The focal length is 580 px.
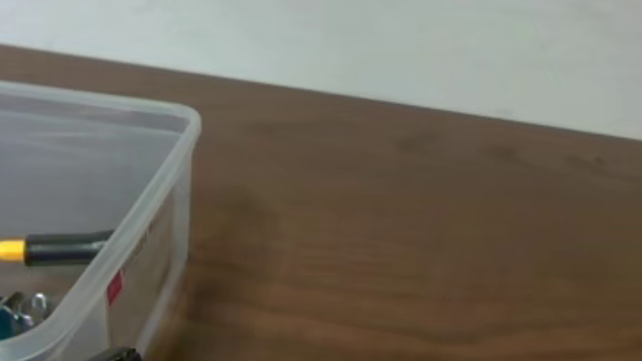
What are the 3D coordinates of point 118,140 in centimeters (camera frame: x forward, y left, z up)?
(34.0, 10.9, 2.2)

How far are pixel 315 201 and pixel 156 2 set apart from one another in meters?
0.283

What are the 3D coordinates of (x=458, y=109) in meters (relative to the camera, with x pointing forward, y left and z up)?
(0.590, -0.144, 0.073)

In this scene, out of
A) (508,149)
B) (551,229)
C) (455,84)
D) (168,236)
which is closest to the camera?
(168,236)

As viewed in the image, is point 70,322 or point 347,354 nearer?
point 70,322

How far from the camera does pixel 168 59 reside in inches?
24.47

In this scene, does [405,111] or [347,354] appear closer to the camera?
[347,354]

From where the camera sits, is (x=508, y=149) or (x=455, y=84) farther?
(x=455, y=84)

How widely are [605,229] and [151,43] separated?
468mm

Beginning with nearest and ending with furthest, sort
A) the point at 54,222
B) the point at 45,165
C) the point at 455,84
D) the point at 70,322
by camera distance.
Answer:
the point at 70,322
the point at 45,165
the point at 54,222
the point at 455,84

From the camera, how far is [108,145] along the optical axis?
13.49 inches

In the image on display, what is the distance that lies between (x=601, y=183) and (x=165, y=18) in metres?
0.448

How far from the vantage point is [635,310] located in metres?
0.357

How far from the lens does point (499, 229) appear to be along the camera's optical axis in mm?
426

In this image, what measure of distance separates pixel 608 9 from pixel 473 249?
287mm

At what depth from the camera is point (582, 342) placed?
0.332 m

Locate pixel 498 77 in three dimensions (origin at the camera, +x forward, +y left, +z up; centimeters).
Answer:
(56.4, -17.8, 10.3)

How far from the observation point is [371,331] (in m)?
0.334

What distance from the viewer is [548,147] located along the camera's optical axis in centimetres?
55.0

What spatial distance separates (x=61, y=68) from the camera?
24.08 inches

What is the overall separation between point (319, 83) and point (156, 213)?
36.2 cm

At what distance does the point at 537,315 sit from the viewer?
35.0cm

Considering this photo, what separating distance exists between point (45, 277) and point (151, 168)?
3.54 inches
